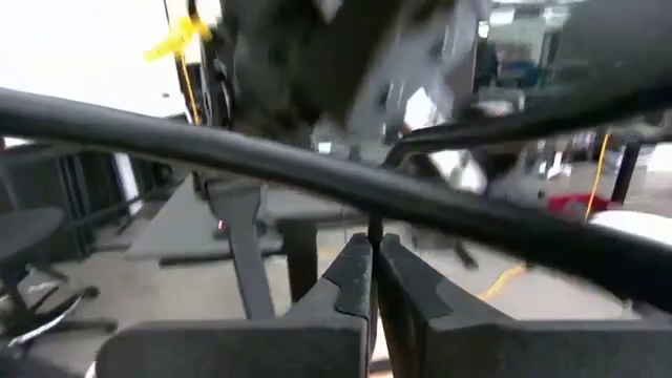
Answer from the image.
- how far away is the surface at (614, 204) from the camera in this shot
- 2.6 m
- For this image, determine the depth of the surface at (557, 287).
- 2.0 m
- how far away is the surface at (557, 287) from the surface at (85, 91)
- 3.2 m
